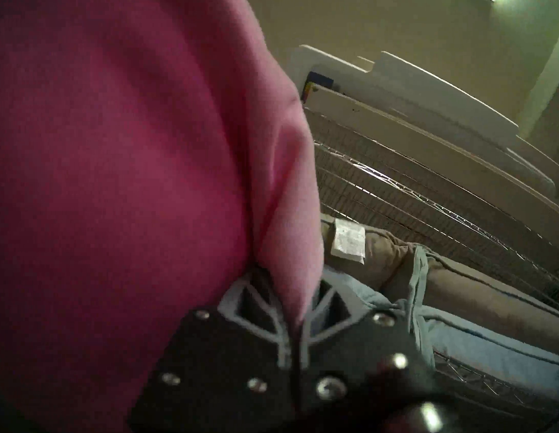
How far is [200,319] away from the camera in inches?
3.08

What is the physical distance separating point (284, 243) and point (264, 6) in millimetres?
2334

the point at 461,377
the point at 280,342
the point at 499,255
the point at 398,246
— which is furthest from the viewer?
the point at 499,255

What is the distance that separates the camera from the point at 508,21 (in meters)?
1.051

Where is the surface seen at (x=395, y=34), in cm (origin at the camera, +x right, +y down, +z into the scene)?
(77.7, -122.5, 143.3)

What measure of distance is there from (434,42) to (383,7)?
42.3 centimetres

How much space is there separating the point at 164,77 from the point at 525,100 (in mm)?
2157

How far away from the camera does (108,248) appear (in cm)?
7.5

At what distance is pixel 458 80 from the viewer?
1.396m

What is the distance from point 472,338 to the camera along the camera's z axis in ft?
1.019

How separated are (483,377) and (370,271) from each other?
0.710 feet

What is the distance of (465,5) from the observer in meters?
1.133

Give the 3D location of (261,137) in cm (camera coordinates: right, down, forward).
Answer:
(-0.7, -3.1, 9.5)

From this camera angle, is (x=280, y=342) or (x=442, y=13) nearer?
(x=280, y=342)

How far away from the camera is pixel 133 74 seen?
0.080m

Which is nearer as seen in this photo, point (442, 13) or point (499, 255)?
point (499, 255)

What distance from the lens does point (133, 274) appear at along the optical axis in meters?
0.079

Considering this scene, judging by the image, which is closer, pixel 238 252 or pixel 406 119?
pixel 238 252

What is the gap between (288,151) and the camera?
0.328 feet

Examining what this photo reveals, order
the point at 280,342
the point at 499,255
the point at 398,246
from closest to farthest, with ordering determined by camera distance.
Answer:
the point at 280,342 < the point at 398,246 < the point at 499,255

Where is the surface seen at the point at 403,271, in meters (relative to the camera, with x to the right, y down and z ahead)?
(0.209, 0.096, 0.407)

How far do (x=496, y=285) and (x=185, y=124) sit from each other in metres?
0.559

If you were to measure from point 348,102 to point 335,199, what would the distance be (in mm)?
313
